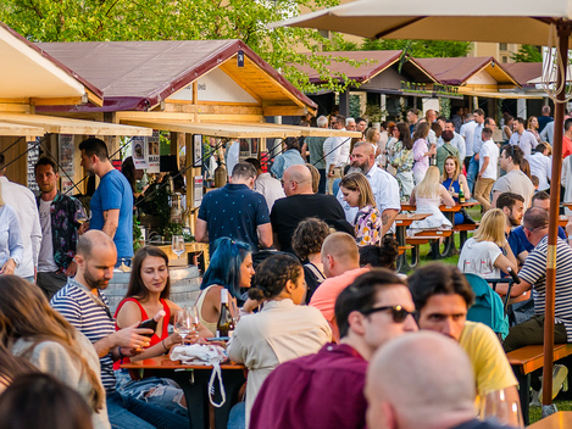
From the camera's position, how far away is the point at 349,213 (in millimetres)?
14489

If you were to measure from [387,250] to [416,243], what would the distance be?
6.95 meters

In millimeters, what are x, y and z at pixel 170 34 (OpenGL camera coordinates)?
(-1868, 2901, -20466)

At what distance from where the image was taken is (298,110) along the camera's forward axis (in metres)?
18.2

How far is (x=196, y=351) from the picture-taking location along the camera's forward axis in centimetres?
706

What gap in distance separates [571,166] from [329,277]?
427 inches

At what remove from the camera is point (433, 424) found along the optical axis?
255 centimetres

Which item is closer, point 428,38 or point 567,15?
point 567,15

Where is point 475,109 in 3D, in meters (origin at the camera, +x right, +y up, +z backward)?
(5.16, 2.87, -34.43)

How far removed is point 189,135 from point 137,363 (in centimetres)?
1082

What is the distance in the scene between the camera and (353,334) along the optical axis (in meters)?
4.09

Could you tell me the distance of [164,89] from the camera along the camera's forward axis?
14.1 metres

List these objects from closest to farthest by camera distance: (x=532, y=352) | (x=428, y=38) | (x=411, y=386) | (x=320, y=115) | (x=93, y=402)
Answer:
(x=411, y=386), (x=93, y=402), (x=428, y=38), (x=532, y=352), (x=320, y=115)

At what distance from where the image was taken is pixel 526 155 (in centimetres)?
2275

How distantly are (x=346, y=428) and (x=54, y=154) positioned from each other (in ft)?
36.4

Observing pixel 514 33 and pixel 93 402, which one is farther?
pixel 514 33

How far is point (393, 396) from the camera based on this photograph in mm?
2580

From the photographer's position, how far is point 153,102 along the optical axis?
548 inches

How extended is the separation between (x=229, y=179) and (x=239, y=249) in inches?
79.2

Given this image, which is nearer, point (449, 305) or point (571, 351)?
point (449, 305)

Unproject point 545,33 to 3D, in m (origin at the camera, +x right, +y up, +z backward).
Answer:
(1.54, 1.07, -7.48)

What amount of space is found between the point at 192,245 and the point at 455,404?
13457mm

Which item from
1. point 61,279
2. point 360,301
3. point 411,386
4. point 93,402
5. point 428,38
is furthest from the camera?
point 61,279
